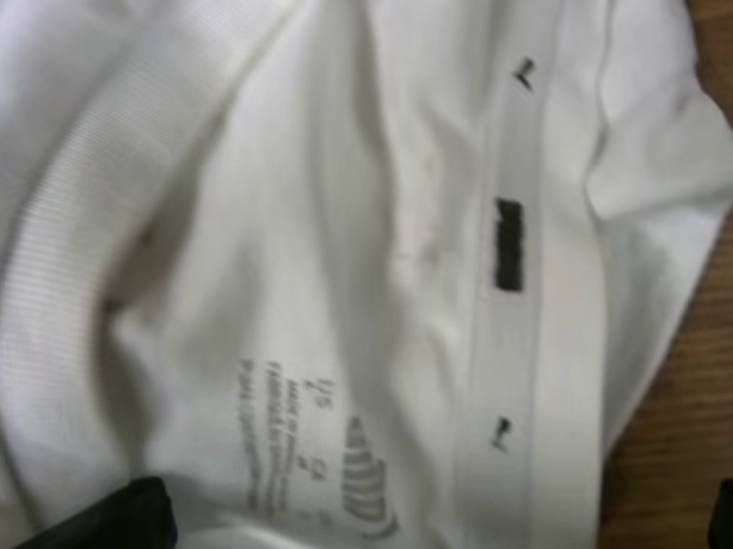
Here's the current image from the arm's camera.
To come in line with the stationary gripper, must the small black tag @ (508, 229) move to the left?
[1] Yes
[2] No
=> 1
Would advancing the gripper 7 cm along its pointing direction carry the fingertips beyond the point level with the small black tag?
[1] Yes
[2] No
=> 1
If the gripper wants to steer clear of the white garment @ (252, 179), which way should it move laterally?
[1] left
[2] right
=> 2
